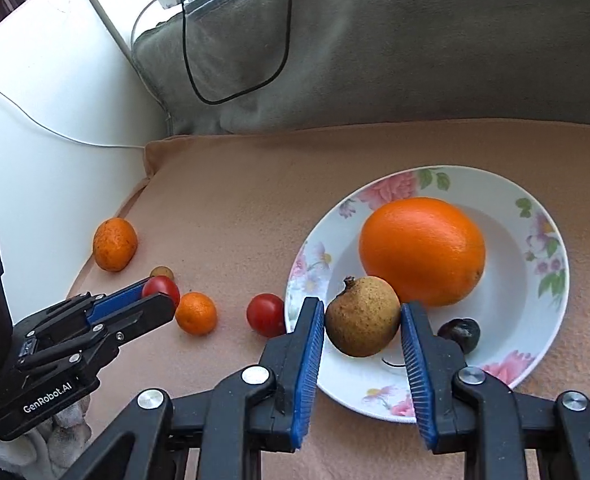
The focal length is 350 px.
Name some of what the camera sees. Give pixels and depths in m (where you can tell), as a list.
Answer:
- mandarin [196,312]: 0.277 m
- brown speckled fruit [362,323]: 0.113 m
- dark cherry [458,333]
- white wall panel [17,135]

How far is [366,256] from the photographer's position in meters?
0.201

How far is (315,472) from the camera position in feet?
0.581

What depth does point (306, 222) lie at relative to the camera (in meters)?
0.312

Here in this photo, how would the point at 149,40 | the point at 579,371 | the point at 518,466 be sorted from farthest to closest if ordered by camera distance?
the point at 149,40 > the point at 579,371 > the point at 518,466

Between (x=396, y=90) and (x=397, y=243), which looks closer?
(x=397, y=243)

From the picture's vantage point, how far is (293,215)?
326 mm

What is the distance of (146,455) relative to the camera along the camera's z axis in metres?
0.056

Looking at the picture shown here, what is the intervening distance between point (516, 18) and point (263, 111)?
286 mm

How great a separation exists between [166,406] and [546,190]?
0.260m

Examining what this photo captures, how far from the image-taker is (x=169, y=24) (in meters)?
0.382

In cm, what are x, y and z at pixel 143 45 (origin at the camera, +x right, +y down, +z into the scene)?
(-24.0, -27.9, 42.6)

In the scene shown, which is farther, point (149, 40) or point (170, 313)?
point (149, 40)

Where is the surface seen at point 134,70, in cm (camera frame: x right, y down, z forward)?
(-28.1, -27.0, 48.7)

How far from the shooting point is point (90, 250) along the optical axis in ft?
1.618

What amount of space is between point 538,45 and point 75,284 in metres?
0.639

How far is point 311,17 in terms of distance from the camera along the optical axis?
26.0 cm

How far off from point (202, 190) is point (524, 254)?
373mm
